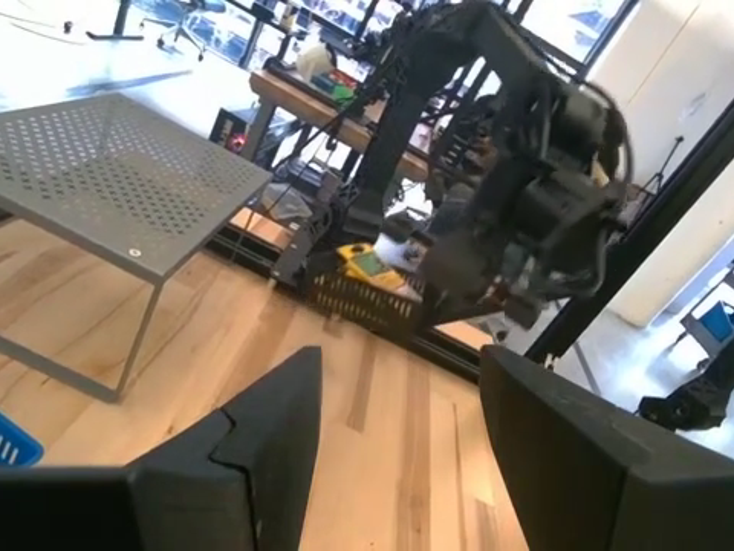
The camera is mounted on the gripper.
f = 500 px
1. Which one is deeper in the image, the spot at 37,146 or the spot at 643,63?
The spot at 643,63.
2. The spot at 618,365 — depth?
347 cm.
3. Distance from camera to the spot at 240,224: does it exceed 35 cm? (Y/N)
Y.
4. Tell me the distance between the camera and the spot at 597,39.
404 cm.
